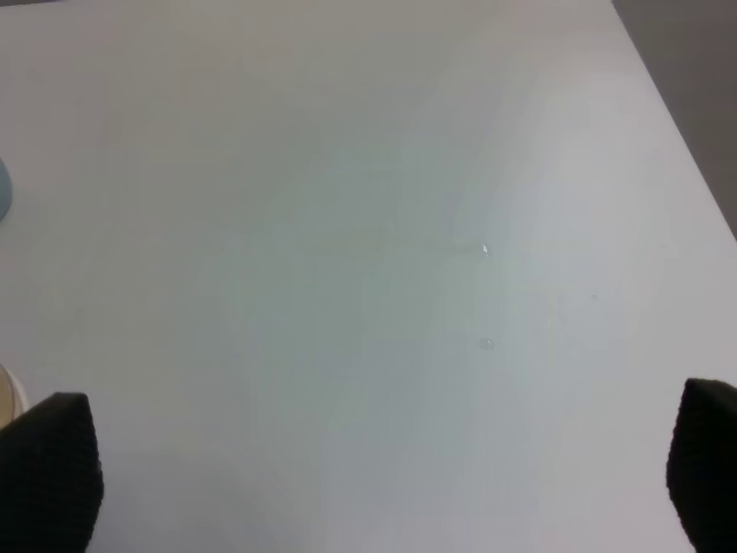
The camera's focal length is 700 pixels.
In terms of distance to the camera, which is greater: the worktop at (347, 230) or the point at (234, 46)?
point at (234, 46)
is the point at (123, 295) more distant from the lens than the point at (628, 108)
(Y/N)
N.
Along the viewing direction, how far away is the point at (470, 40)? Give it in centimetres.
56.9
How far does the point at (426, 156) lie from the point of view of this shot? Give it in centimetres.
48.4
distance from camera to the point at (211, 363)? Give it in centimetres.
37.4
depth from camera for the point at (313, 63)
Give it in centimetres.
53.7
